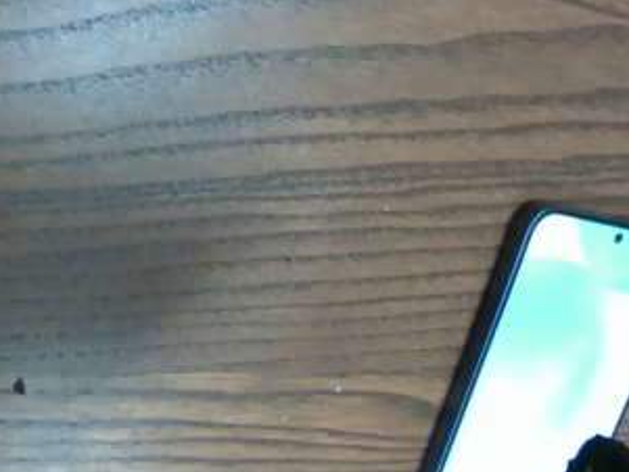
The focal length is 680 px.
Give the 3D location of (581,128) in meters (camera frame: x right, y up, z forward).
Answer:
(0.081, 0.034, 0.228)

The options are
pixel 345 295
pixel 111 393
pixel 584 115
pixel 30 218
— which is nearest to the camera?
pixel 30 218

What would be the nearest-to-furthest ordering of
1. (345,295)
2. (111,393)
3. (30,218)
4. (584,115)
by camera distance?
(30,218) < (111,393) < (345,295) < (584,115)

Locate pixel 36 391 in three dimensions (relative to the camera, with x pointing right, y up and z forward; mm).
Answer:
(-73, -41, 169)

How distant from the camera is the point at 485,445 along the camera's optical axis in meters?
0.24

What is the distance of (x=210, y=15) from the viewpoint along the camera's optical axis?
16.1 centimetres

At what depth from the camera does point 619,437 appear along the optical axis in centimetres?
28.8

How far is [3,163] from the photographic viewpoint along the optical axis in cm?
14.8

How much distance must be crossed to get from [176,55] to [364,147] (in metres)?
0.06

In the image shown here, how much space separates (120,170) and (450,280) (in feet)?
0.37

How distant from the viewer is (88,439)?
0.18 metres

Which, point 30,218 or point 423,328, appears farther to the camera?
point 423,328

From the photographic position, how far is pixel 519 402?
0.796 feet

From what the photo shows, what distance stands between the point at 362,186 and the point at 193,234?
51 mm

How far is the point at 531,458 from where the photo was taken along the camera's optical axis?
25.4 centimetres

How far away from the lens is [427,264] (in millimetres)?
216

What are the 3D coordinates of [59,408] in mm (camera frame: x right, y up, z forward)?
(-68, -46, 173)

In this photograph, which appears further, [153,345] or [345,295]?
[345,295]

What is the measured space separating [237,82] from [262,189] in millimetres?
29

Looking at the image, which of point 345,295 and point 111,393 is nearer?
point 111,393

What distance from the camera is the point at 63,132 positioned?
153 mm

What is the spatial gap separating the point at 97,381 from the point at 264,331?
0.162ft

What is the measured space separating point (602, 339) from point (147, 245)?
6.43 inches
